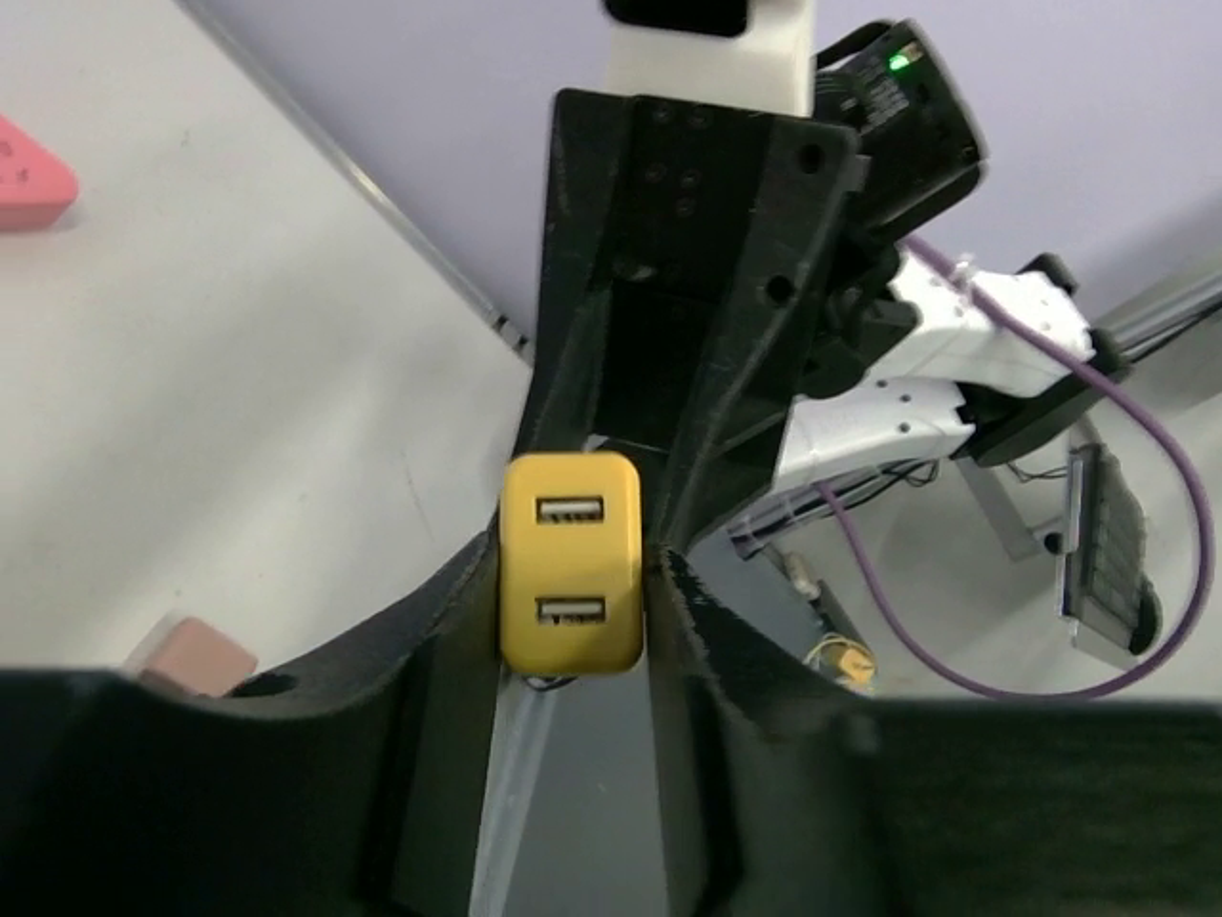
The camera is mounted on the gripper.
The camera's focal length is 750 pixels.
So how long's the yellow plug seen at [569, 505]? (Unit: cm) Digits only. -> 3.9
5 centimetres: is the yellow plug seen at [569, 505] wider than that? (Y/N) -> N
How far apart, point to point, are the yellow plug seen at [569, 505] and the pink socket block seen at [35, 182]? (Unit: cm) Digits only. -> 40.1
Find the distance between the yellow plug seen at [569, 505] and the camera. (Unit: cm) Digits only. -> 13.6
